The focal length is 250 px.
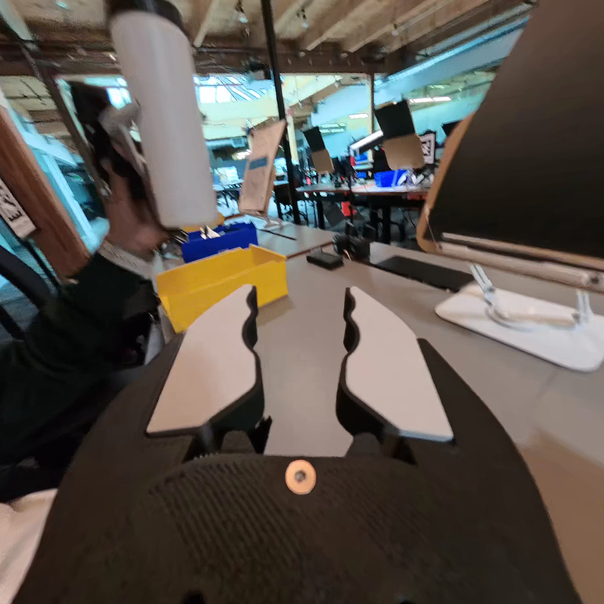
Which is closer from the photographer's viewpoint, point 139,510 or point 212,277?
point 139,510

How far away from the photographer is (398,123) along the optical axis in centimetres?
177.5

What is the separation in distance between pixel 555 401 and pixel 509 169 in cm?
31.5

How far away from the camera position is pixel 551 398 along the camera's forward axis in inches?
12.47

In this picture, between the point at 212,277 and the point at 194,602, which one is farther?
the point at 212,277

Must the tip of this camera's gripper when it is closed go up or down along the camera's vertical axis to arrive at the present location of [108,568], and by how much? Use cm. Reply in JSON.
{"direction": "down", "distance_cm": 4.8}

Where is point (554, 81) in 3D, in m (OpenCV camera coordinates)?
(0.335, -0.293, 0.337)

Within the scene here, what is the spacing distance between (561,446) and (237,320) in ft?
1.23

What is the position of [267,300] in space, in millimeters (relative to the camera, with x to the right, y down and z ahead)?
(-87, -3, 639)

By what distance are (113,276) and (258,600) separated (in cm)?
43.6

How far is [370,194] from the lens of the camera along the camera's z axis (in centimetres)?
222.4

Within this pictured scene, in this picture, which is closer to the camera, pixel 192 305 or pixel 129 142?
pixel 129 142

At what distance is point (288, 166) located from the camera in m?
1.66

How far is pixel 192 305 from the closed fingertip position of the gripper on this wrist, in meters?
0.45

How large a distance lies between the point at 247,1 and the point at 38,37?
326.0 centimetres

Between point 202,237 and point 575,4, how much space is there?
3.448 ft

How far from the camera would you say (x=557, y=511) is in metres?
0.23

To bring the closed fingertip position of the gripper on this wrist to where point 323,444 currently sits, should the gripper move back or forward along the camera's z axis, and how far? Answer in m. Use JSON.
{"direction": "forward", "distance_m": 0.163}

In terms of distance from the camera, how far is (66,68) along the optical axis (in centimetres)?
410.5

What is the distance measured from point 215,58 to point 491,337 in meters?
6.79

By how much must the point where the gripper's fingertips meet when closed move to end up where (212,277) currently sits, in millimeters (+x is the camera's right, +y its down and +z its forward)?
(-260, -64, 595)

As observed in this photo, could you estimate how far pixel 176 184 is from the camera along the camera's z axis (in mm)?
294

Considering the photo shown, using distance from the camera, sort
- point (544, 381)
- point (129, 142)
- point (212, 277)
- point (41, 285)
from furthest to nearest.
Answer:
point (41, 285) → point (212, 277) → point (544, 381) → point (129, 142)

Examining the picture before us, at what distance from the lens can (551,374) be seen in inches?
13.63

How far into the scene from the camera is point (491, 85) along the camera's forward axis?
40.0 cm

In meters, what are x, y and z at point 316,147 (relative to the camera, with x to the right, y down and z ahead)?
(0.159, -1.650, 2.704)

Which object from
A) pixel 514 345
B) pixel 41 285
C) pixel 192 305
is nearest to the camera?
pixel 514 345
